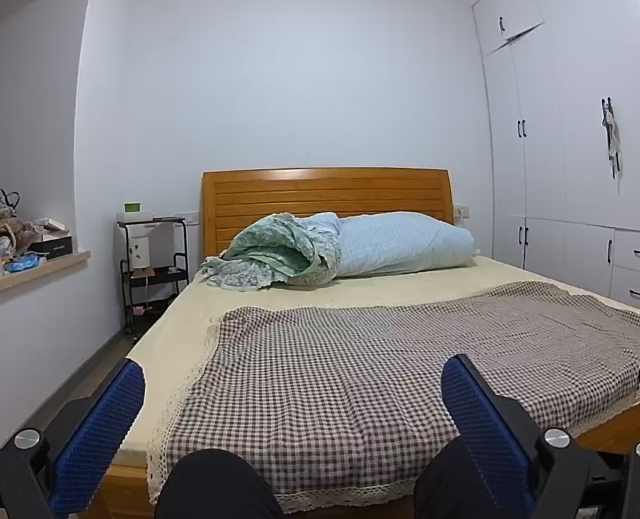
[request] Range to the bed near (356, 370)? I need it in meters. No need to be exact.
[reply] 0.8
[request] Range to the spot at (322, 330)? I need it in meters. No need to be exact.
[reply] 1.1
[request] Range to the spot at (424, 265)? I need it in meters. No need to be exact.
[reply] 1.9
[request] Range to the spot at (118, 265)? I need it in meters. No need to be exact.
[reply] 2.1
